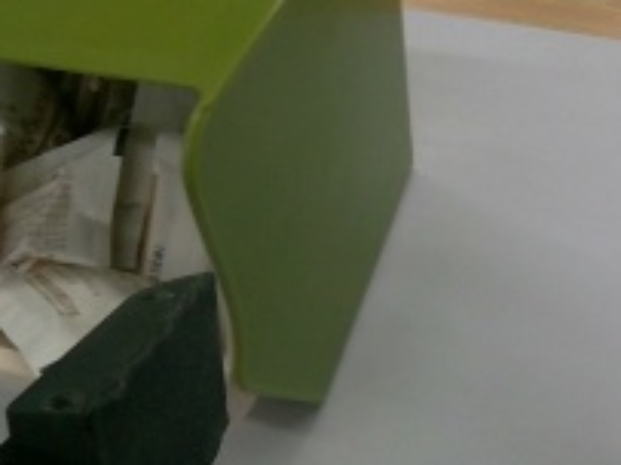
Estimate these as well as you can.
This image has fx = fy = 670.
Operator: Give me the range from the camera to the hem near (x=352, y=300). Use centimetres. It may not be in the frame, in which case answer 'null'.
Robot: null
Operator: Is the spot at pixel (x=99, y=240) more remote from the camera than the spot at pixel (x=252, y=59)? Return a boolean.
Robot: true
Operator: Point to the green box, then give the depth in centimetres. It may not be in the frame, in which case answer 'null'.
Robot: (x=234, y=99), 13.8 centimeters
